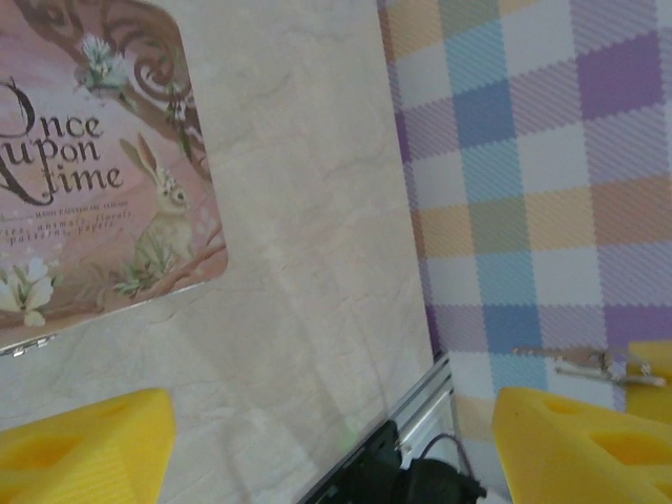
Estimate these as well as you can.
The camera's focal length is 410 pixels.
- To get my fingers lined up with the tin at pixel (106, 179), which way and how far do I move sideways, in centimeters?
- About 12.4 centimeters left, I think.
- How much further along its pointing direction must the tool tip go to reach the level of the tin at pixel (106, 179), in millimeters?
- Looks like 154 millimeters.
